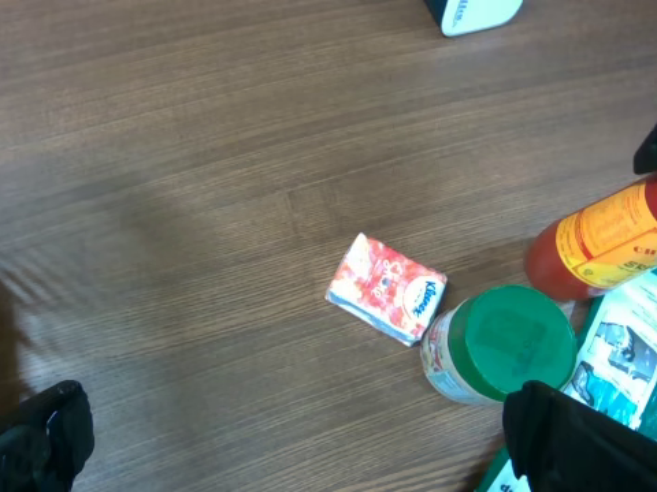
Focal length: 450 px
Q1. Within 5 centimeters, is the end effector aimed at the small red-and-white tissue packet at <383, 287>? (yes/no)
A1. No

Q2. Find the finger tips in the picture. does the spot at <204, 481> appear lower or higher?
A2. Lower

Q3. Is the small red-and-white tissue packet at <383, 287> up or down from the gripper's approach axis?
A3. Down

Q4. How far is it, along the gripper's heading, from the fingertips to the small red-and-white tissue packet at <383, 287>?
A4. Around 200 millimeters

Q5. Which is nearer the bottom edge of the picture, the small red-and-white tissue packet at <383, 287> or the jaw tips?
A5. The jaw tips

